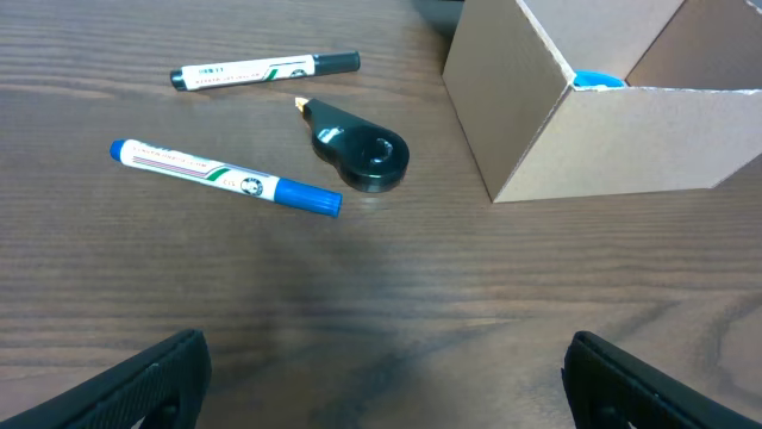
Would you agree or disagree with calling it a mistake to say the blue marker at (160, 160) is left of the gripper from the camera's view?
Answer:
disagree
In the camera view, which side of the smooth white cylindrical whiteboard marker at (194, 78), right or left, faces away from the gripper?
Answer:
left
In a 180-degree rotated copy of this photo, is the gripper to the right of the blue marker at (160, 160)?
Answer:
no
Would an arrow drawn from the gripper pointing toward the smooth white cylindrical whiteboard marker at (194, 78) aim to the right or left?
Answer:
left
